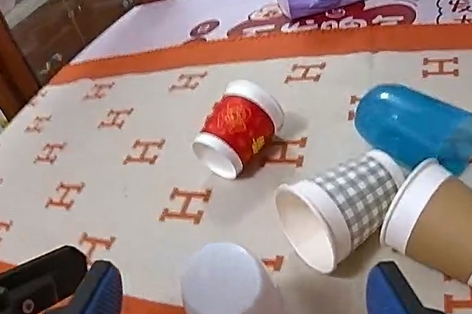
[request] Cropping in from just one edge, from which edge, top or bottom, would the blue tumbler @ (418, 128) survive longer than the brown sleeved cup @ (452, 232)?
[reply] bottom
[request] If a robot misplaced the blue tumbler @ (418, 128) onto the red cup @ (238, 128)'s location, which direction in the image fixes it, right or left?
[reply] right
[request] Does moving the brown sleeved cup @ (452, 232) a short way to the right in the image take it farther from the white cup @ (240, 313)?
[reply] yes
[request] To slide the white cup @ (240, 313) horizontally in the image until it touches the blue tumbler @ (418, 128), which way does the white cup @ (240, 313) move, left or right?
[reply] right
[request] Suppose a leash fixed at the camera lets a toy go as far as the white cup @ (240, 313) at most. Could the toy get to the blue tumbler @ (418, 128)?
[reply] no
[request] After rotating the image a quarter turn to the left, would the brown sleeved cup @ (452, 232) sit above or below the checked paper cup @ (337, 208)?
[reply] above
